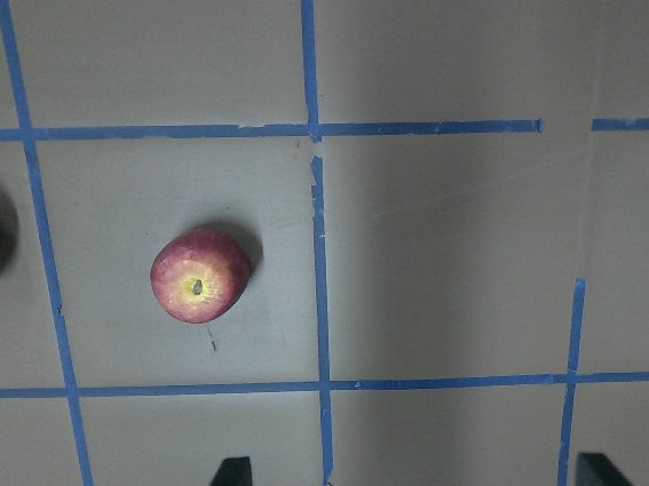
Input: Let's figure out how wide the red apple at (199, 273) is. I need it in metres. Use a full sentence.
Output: The red apple at (199, 273) measures 0.076 metres across.
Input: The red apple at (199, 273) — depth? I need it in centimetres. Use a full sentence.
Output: Along the camera's viewing axis, the red apple at (199, 273) is 41.1 centimetres out.
